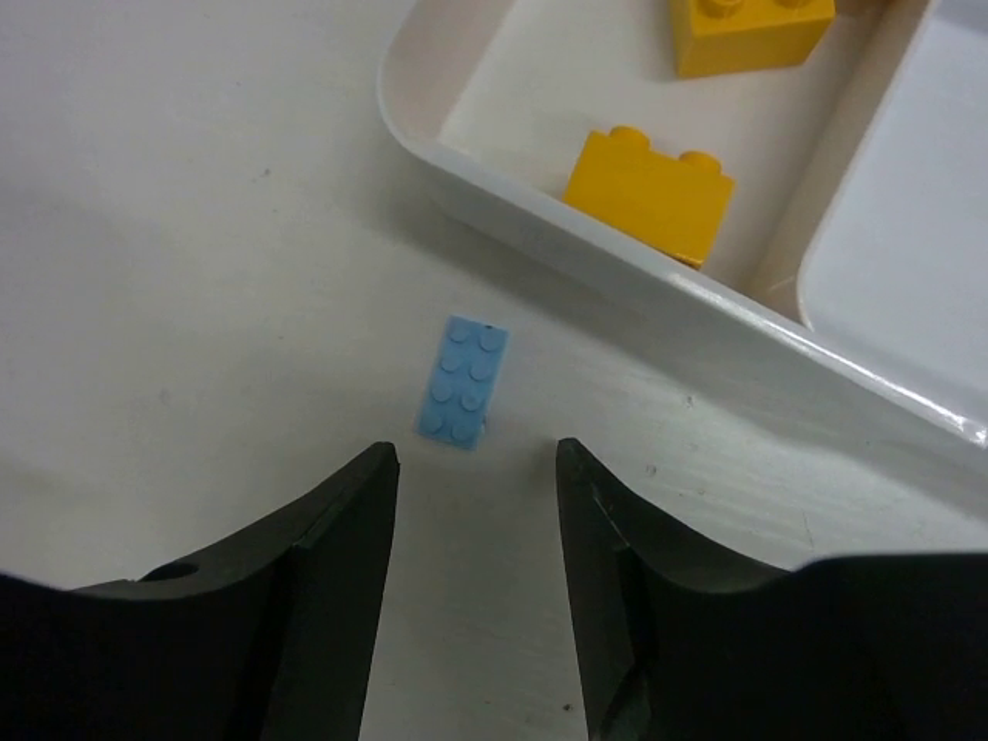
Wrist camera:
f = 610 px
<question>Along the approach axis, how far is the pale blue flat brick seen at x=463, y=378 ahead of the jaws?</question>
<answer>1.9 centimeters.</answer>
